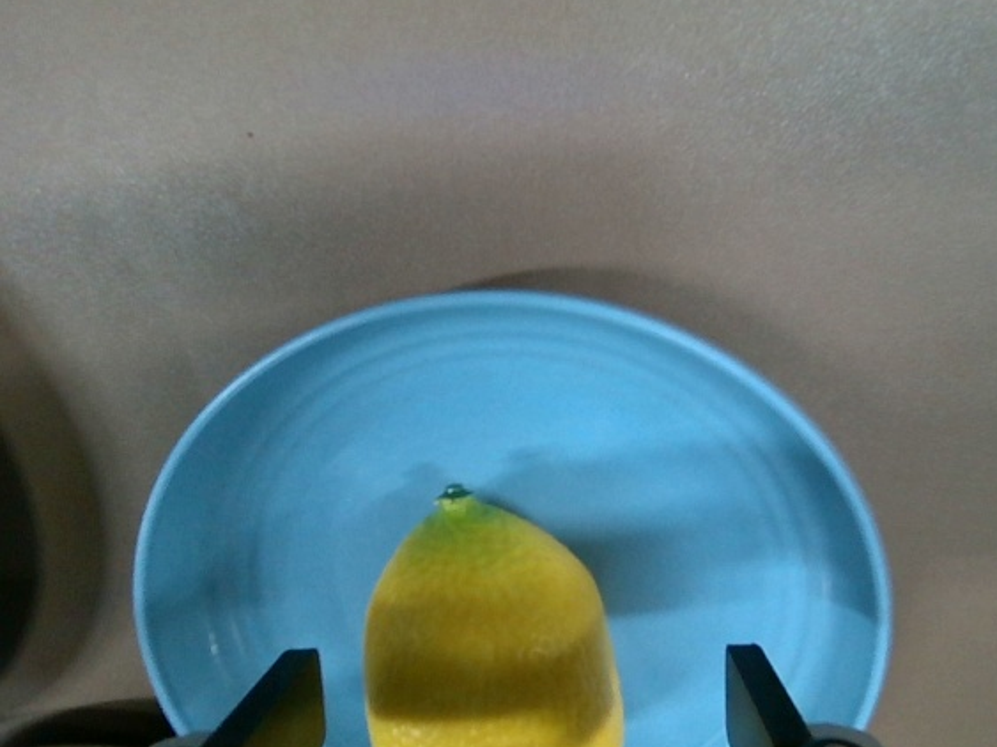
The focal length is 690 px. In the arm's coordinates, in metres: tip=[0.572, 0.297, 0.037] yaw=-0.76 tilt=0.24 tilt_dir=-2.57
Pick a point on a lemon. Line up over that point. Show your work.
Lemon: at (493, 659)
Going straight down, the gripper lands at: (526, 655)
Error right in the picture ≈ -0.005 m
Error up in the picture ≈ 0.010 m
Picture right, in the arm's axes = (cos(yaw), sin(yaw)) = (cos(-0.76), sin(-0.76)) = (0.725, -0.689)
Picture up, in the arm's axes = (-sin(yaw), cos(yaw)) = (0.689, 0.725)
Move = error right × picture right + error up × picture up = -0.005 × (0.725, -0.689) + 0.010 × (0.689, 0.725) = (0.003, 0.011) m
Target = tip + move = (0.572, 0.297) + (0.003, 0.011) = (0.575, 0.308) m
Distance to move = √(0.003² + 0.011²) = 0.011 m
Lined up to begin with (within 0.02 m)? 0.011 < 0.02, so yes
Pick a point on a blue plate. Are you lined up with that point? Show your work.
Blue plate: at (707, 422)
Going straight down, the gripper lands at: (526, 655)
Error right in the picture ≈ 0.044 m
Error up in the picture ≈ 0.049 m
Picture right, in the arm's axes = (cos(yaw), sin(yaw)) = (cos(-0.76), sin(-0.76)) = (0.725, -0.689)
Picture up, in the arm's axes = (-sin(yaw), cos(yaw)) = (0.689, 0.725)
Move = error right × picture right + error up × picture up = 0.044 × (0.725, -0.689) + 0.049 × (0.689, 0.725) = (0.066, 0.005) m
Target = tip + move = (0.572, 0.297) + (0.066, 0.005) = (0.638, 0.302) m
Distance to move = √(0.066² + 0.005²) = 0.066 m
Lined up (within 0.02 m)? 0.066 ≥ 0.02, so no
